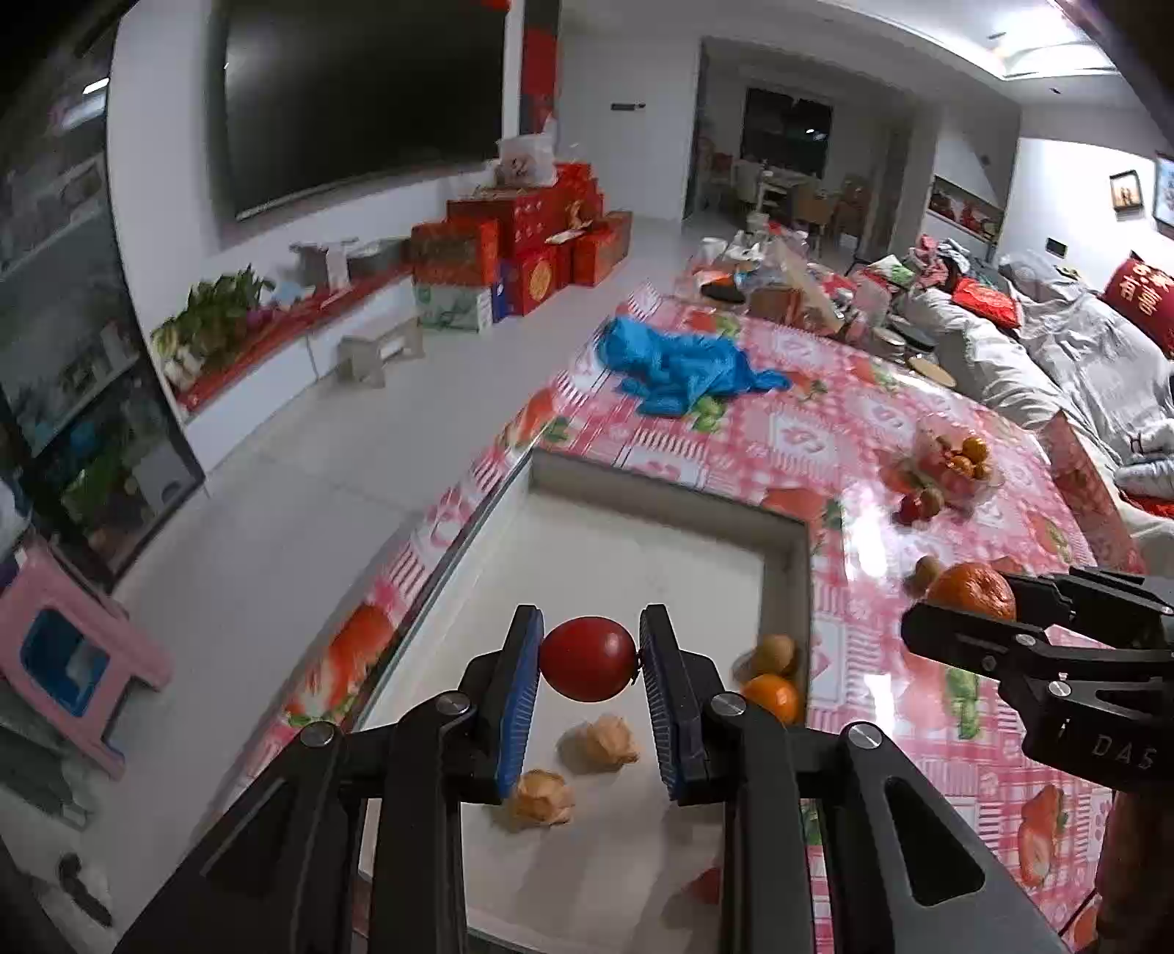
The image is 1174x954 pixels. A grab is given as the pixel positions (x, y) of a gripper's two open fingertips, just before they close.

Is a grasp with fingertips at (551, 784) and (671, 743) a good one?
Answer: Yes

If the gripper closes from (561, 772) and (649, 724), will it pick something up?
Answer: Yes

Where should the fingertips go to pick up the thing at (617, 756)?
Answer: [[566, 764], [643, 734]]

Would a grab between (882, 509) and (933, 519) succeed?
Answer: No

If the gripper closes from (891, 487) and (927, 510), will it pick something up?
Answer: No

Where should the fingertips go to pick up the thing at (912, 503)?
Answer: [[890, 498], [925, 527]]

